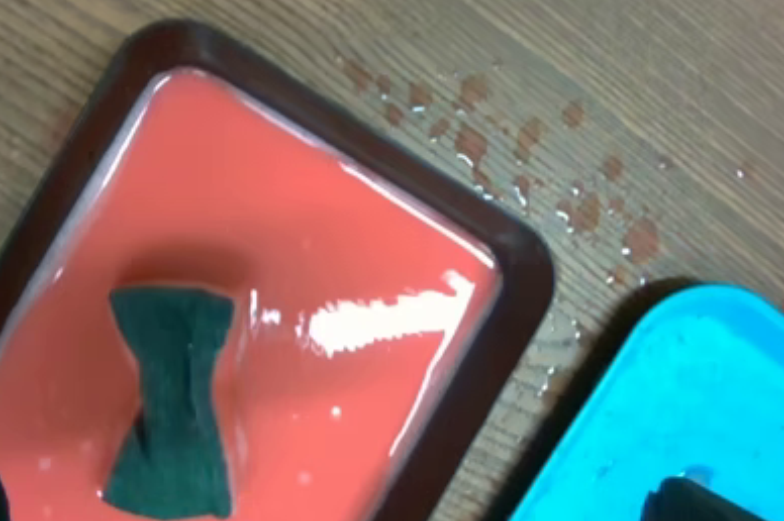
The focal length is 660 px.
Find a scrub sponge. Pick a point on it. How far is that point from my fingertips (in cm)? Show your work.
Where the fingertips would meet: at (322, 506), depth ≈ 9.5 cm
Scrub sponge: at (166, 485), depth ≈ 24.8 cm
Ahead = object depth - fingertip depth = 24.8 - 9.5 = 15.3 cm
Right of the fingertips ≈ -6.0 cm
Down from the fingertips ≈ 4.6 cm
Distance = √(ahead² + right² + down²) = √(15.3² + (-6.0)² + 4.6²) = 17.1 cm
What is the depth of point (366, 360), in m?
0.287
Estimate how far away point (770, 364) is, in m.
0.317
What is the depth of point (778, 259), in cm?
32.0
